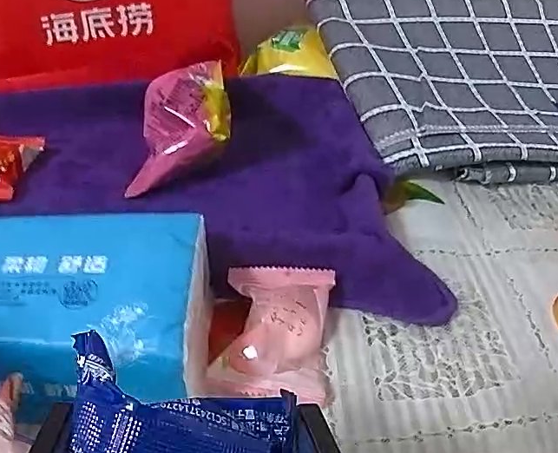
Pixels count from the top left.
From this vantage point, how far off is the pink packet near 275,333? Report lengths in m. 0.244 meters
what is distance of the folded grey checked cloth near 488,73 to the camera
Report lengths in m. 0.443 meters
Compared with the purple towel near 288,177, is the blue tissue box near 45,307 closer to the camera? yep
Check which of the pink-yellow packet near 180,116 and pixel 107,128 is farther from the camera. pixel 107,128
